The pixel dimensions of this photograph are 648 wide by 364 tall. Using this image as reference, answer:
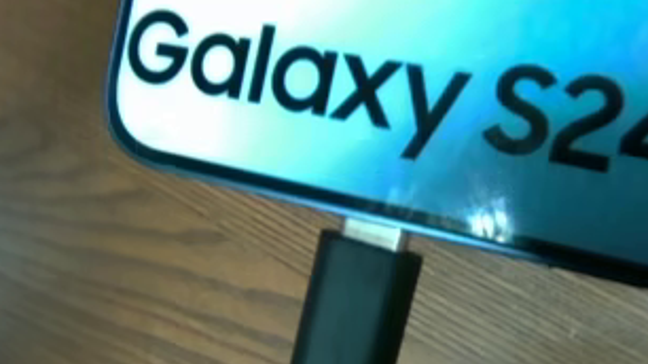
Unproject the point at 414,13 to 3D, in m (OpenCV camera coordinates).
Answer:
(0.010, -0.017, 0.073)

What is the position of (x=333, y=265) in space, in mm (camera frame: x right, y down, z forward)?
(1, 10, 77)

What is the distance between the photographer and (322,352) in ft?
0.252

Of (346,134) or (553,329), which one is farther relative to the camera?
(553,329)

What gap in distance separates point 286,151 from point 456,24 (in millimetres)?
22

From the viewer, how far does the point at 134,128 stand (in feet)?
0.280

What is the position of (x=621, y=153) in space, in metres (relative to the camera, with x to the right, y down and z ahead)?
(0.028, -0.003, 0.063)

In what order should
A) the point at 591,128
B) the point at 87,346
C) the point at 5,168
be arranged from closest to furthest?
the point at 591,128 → the point at 87,346 → the point at 5,168

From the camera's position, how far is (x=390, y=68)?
0.073 m

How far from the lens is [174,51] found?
8.4cm

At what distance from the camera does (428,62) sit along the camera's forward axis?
0.072 m

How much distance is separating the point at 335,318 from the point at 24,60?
1.085 feet

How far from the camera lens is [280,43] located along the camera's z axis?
0.257 feet

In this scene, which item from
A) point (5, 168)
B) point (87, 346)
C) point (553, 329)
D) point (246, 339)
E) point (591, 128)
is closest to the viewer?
point (591, 128)

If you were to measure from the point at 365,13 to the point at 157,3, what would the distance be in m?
0.026

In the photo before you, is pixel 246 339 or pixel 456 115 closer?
pixel 456 115

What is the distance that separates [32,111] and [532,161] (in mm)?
334

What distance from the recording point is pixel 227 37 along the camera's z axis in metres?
0.081

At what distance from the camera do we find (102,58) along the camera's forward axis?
340mm

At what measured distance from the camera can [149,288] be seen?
0.315 meters

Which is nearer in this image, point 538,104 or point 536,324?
point 538,104
